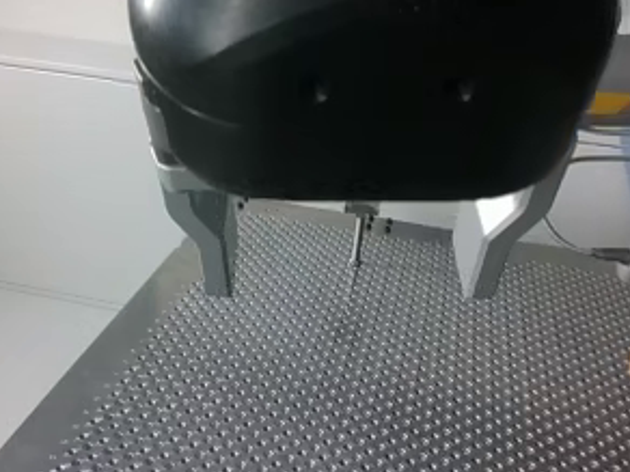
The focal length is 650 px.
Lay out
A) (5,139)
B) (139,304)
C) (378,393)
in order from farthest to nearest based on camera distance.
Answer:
(5,139)
(139,304)
(378,393)

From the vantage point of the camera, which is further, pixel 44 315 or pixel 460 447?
pixel 44 315

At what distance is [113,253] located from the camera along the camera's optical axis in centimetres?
195.1

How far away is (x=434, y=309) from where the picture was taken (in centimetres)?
84.0

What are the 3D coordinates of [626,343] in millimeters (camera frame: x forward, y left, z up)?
(810, -381, -132)

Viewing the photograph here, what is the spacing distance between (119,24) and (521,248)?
143.7 cm

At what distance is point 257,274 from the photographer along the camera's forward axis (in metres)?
0.877

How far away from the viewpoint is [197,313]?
790 millimetres

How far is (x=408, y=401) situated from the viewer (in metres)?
0.683

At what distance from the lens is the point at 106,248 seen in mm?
1947

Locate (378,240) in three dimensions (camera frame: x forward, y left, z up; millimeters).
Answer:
(994, -96, -7)

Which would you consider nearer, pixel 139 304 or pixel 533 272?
pixel 139 304

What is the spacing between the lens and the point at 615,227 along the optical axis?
1.681 m

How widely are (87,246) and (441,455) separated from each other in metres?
1.568

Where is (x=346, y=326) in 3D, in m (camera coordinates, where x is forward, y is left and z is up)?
(0.793, -0.038, -0.110)

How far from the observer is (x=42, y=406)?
2.070ft

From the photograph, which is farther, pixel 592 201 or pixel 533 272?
pixel 592 201

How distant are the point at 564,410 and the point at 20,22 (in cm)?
192.1

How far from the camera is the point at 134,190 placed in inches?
72.54

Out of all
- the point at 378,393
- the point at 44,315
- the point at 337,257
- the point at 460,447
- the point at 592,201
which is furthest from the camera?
the point at 44,315

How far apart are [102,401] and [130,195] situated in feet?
4.198

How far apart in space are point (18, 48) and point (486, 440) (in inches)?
66.98

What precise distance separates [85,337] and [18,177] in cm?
50.2
